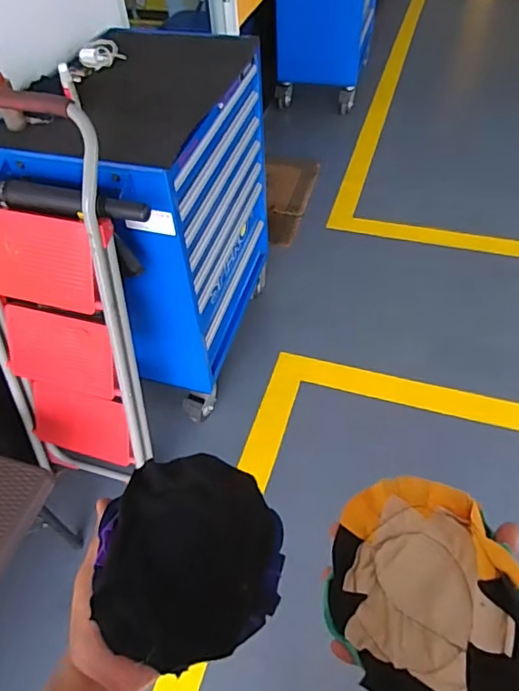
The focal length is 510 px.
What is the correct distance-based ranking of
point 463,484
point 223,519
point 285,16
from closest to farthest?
point 223,519
point 463,484
point 285,16

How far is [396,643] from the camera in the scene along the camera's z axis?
0.391 meters

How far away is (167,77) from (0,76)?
13.28 inches

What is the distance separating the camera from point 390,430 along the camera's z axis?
1695 millimetres

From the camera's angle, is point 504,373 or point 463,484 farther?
point 504,373

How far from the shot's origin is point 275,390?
1726 millimetres

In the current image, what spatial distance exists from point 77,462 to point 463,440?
1.186 m

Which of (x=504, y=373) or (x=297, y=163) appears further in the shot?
(x=297, y=163)

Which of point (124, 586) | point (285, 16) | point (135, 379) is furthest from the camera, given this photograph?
point (285, 16)

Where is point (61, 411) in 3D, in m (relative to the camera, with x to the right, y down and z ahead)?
(-0.537, 0.176, 1.398)

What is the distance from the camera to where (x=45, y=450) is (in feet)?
4.741

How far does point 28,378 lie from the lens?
4.273ft

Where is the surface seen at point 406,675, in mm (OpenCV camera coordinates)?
(106, 237, 382)

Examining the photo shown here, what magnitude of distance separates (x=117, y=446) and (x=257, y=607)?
1.176m

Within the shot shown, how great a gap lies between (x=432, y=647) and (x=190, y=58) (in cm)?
115.4

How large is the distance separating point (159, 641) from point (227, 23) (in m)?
2.393

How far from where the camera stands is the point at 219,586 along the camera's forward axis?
1.404 feet

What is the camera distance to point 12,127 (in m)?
1.072

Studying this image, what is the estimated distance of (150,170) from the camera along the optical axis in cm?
100.8

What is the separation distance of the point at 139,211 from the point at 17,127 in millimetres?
376

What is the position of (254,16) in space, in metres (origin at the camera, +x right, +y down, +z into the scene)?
(-0.025, -1.585, 2.416)

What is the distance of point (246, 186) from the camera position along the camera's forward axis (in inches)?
59.35

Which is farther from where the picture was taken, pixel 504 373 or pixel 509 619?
pixel 504 373
